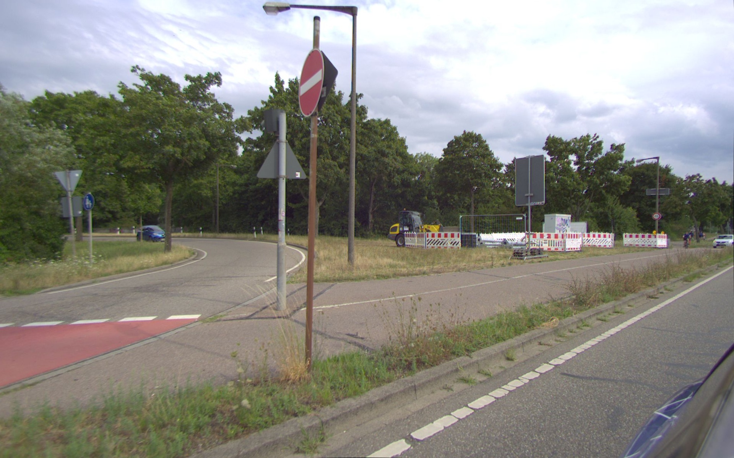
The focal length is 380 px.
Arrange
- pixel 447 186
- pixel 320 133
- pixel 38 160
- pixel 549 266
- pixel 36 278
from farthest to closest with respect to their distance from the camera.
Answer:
pixel 447 186
pixel 38 160
pixel 549 266
pixel 36 278
pixel 320 133

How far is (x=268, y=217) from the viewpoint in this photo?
2176 inches

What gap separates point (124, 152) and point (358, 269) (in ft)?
48.3

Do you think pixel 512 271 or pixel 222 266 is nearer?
pixel 512 271

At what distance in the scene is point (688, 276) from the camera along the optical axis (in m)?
11.5

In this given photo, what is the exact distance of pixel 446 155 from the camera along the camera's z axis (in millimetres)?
40301

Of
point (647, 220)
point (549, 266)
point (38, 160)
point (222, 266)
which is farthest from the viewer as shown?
point (647, 220)

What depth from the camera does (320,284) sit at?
9.02 m

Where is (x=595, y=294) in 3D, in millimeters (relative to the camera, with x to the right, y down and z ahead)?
(4156, 1190, 6759)

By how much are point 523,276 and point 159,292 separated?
900cm

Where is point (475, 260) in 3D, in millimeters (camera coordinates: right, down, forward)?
(4215, 1279, 14104)

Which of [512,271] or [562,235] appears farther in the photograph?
[562,235]

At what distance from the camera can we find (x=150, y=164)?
17838 millimetres

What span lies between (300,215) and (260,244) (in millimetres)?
23202

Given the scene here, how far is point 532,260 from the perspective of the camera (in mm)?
14147

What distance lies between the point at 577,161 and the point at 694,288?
37981 mm

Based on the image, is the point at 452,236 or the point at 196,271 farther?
the point at 452,236

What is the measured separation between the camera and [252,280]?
9.92 metres

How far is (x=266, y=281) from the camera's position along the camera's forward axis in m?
9.59

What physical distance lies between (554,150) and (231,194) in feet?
134

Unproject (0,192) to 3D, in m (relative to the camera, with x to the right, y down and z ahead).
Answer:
(-14.71, -1.26, 15.42)

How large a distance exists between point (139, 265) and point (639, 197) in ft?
230

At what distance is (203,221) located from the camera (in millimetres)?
56544
